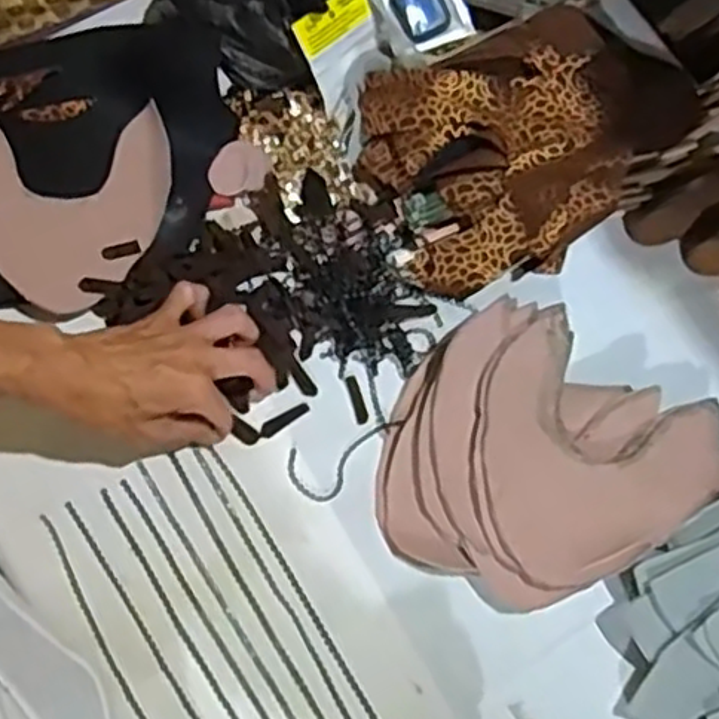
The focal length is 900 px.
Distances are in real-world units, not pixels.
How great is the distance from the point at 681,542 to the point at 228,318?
35.4cm

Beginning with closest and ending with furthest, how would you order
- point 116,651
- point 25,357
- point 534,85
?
point 25,357 → point 116,651 → point 534,85

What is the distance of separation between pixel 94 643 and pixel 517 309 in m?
0.387

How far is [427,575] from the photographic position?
67.1 centimetres

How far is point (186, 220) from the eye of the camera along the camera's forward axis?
687mm

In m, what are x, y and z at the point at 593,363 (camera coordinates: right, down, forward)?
(0.183, 0.001, 0.728)

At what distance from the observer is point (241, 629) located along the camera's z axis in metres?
0.644

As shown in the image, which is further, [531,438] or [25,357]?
[531,438]

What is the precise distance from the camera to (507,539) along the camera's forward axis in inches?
25.86

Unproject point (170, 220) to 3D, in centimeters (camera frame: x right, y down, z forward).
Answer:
(-14.9, -10.9, 68.7)

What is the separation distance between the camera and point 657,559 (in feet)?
2.163

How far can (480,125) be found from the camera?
2.221ft

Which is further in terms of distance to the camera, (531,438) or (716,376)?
(716,376)

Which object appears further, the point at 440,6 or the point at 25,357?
the point at 440,6

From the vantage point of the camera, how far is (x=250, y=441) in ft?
2.192

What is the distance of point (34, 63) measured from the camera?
691 millimetres

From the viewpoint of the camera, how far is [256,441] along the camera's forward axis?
0.674 m

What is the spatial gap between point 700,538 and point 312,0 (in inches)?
19.16

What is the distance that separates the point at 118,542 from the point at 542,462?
31.0 centimetres

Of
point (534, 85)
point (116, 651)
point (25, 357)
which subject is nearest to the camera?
point (25, 357)

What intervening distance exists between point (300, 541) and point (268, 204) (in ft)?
0.849

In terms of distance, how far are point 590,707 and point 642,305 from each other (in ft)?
1.013

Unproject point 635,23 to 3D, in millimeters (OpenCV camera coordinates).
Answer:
(249, -305, 811)
